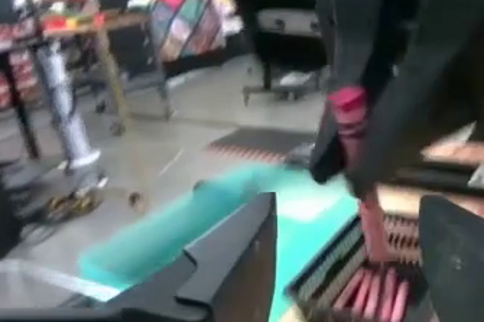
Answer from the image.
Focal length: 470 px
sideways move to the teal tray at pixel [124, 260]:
202 mm to the left
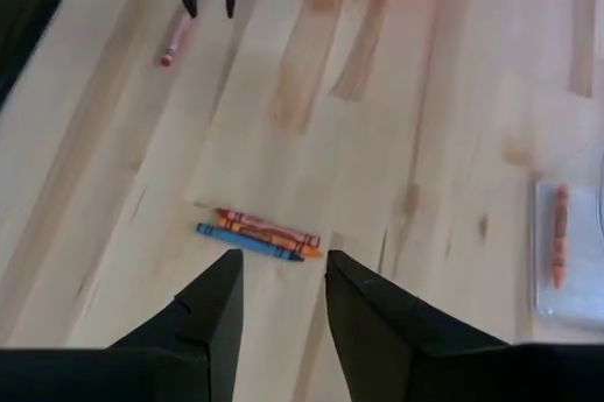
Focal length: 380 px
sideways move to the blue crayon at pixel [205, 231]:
52 mm to the left
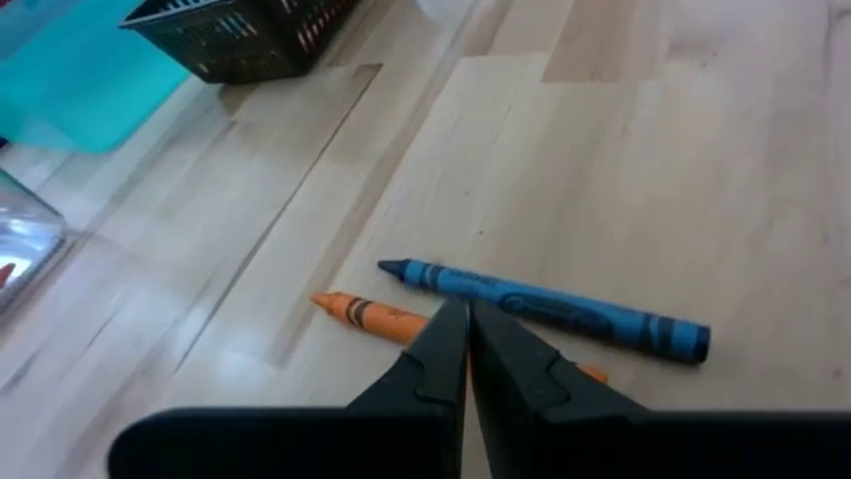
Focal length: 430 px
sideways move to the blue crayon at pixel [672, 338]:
44 mm to the right
